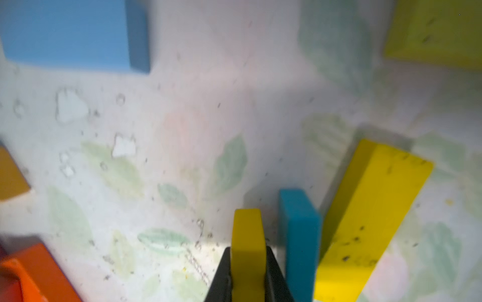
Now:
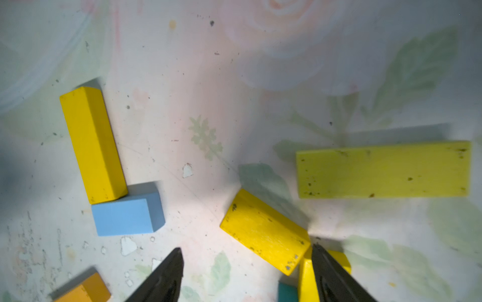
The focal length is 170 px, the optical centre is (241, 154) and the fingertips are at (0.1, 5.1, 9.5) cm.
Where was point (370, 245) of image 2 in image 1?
[446, 149]
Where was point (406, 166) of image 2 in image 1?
out of view
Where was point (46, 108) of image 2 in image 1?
out of view
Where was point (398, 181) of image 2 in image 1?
out of view
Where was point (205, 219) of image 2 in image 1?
[224, 78]
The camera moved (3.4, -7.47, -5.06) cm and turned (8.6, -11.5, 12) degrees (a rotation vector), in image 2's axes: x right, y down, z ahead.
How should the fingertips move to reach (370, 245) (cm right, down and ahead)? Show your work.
Match in image 1: (446, 149)
Lens distortion: small
With the camera's turn undone = (446, 149) rotated by (-8.6, 11.5, -12) degrees = (548, 116)
Disparity in x = 548 - 370 = 178 px
Pixels from centre = 548 - 241 = 307 px
Depth = (focal length * move right - pixels from centre * move ahead) / disparity = (170 * 3.4 - 307 * (-5.06)) / 178 = (578 - (-1553.42)) / 178 = 2131.42 / 178 = 12.0 cm
Right of the camera ~ 9.1 cm
Down from the camera ~ 6.0 cm
From the fingertips = (right, down, depth) - fingertips = (9.1, 6.0, 12.0) - (0.1, 5.1, 9.5) = (9.0, 0.9, 2.5) cm
Would the fingertips close on that exact spot? no
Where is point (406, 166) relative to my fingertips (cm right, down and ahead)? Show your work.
Match in image 1: out of view, so can't triangulate
Depth by eye ~ 9.8 cm
Right of the camera = (x - centre x) * depth / focal length = (406 - 241) * 9.8 / 170 = 9.5 cm
Down from the camera = (y - centre y) * depth / focal length = (166 - 154) * 9.8 / 170 = 0.7 cm
From the fingertips = (right, down, depth) - fingertips = (9.5, 0.7, 9.8) - (0.1, 5.1, 9.5) = (9.4, -4.4, 0.3) cm
Would the fingertips close on that exact spot? no
